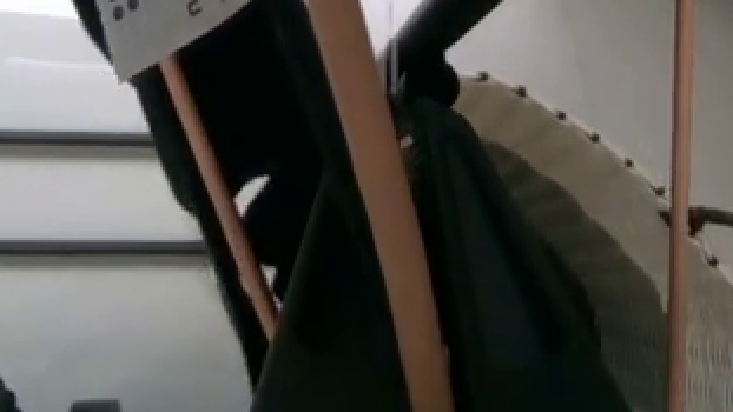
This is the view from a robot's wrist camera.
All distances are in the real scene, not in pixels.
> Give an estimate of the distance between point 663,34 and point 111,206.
0.821 m
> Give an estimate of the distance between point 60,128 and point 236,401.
0.414 m
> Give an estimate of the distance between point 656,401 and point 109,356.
0.637 m
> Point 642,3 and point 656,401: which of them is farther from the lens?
Point 642,3
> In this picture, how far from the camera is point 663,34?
1.128 m
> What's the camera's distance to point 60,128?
0.946 m
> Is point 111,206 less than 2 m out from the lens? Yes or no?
Yes
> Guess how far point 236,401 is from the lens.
0.989 m
